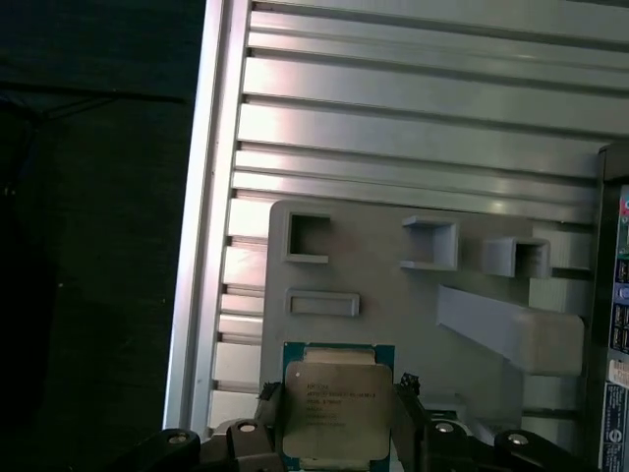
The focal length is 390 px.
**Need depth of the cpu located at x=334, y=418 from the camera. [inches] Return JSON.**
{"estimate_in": 6.0}

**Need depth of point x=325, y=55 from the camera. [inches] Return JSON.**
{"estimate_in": 12.9}

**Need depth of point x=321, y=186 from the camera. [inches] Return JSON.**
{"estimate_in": 12.8}

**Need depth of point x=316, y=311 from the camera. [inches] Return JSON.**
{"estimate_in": 12.0}

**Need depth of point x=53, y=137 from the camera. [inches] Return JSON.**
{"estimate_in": 45.1}

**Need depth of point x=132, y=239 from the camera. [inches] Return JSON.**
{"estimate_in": 44.9}

